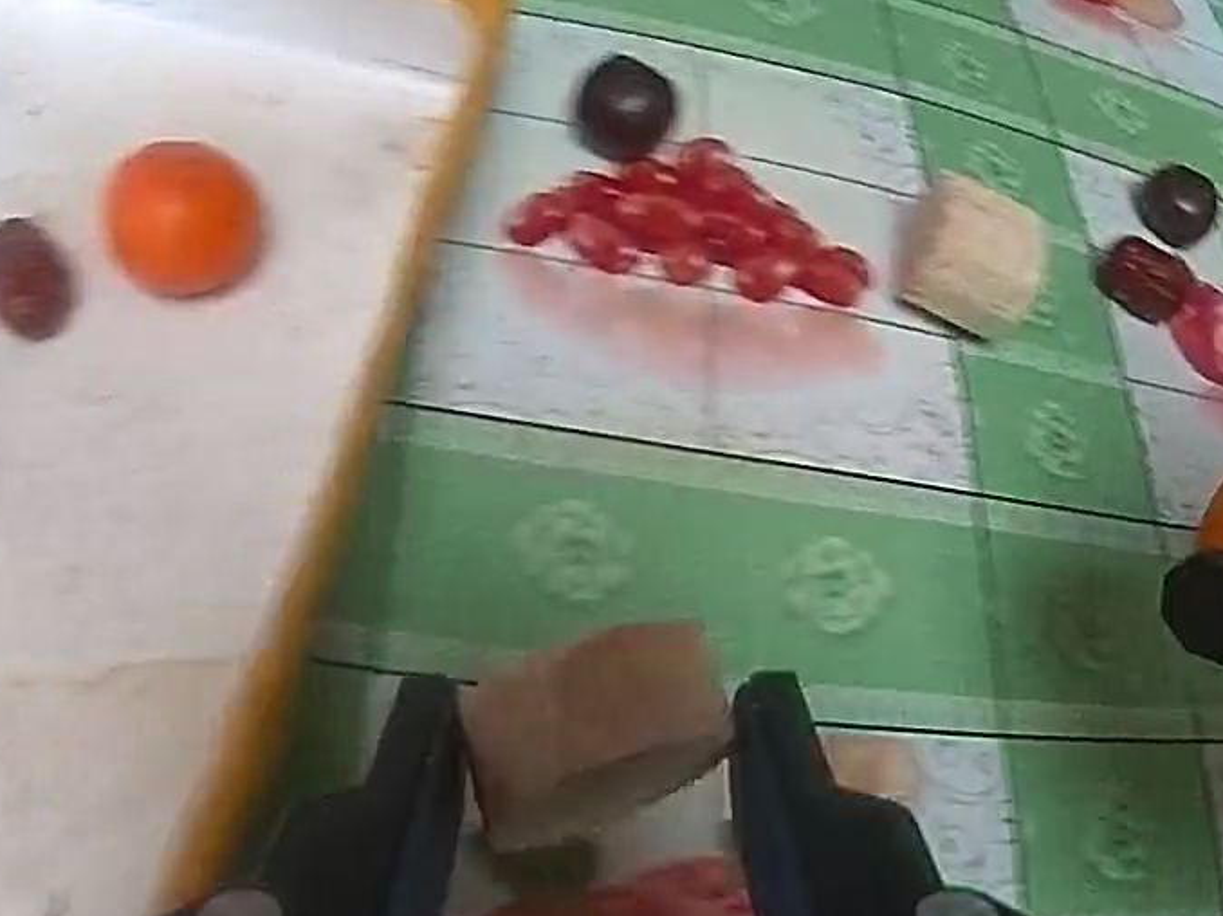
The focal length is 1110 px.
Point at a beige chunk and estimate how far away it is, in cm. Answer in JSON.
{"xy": [601, 752], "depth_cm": 10.6}
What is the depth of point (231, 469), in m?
0.216
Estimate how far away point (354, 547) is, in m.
0.215
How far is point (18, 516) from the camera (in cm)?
20.0
